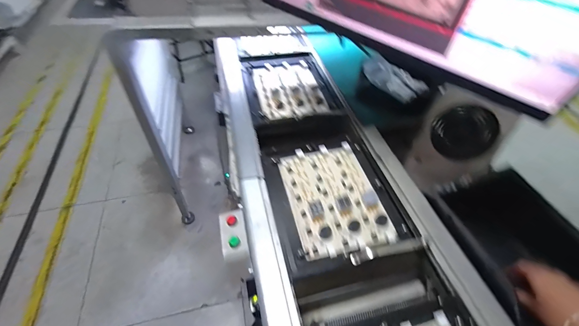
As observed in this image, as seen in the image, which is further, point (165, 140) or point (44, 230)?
point (44, 230)

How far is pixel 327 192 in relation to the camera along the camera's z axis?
0.510 meters

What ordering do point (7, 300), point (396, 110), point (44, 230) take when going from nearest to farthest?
point (396, 110) → point (7, 300) → point (44, 230)

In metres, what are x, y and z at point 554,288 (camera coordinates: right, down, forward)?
(0.368, 0.175, 0.372)

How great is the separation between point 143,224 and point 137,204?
0.492ft

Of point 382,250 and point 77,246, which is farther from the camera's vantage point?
point 77,246

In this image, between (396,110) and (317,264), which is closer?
(317,264)

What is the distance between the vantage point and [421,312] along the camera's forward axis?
1.251ft

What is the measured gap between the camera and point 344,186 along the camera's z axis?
524mm

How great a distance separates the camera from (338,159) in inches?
22.46

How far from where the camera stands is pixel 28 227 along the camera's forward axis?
1234mm

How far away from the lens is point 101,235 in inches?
47.76

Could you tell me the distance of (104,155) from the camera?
1582 millimetres

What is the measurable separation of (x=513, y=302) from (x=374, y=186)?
25.5cm

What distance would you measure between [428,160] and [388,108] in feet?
0.599

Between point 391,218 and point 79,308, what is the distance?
120.7 cm

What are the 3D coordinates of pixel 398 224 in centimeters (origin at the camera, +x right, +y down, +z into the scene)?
(19.1, 10.8, 46.9)

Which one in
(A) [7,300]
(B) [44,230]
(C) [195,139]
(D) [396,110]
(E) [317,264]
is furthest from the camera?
(C) [195,139]

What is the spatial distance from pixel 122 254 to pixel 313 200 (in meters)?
1.057

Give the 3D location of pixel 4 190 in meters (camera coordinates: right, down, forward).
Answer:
(-1.452, 0.139, 1.363)

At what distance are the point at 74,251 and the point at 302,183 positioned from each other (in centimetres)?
119.5

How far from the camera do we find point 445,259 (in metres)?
0.421

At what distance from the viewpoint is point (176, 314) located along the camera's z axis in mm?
1031
